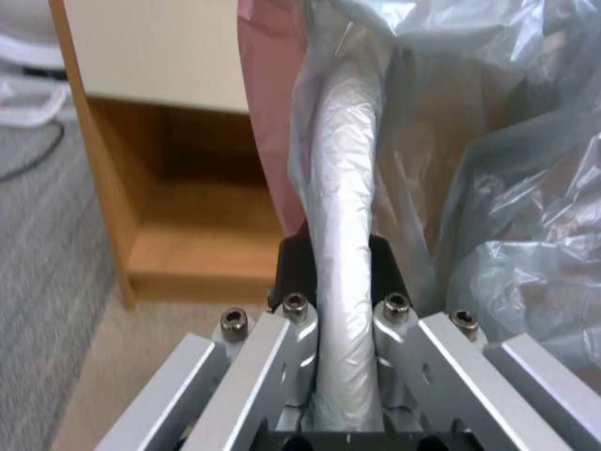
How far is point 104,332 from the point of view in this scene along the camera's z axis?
0.462 meters

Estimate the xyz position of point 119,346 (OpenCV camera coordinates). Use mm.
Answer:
(-272, 135, 453)

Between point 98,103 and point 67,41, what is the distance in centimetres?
6.1

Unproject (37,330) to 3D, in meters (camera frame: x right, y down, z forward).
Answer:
(-0.391, 0.116, 0.448)

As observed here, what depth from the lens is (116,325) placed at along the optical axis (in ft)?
1.546

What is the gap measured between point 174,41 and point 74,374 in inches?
14.43

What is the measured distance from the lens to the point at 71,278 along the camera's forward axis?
511 mm

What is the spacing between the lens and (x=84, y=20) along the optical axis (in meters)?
0.290

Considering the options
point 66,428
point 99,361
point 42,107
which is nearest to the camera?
point 66,428

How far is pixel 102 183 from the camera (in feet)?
1.251

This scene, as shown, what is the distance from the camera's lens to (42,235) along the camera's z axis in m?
0.556

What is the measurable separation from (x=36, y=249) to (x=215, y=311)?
33.5cm

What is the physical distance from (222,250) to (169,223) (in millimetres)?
103

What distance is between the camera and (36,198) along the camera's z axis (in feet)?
1.990

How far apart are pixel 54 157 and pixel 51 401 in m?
0.480

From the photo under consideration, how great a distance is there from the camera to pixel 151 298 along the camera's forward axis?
0.497m

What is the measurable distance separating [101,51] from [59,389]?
33.6cm

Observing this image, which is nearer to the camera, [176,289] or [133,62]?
[133,62]

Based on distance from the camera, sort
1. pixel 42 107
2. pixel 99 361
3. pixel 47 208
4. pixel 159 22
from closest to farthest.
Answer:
pixel 159 22 → pixel 99 361 → pixel 47 208 → pixel 42 107

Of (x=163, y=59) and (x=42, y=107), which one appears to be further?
(x=42, y=107)

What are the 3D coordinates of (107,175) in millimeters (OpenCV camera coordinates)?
(-245, -48, 384)

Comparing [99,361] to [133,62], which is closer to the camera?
[133,62]

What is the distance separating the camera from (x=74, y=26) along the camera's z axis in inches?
11.50
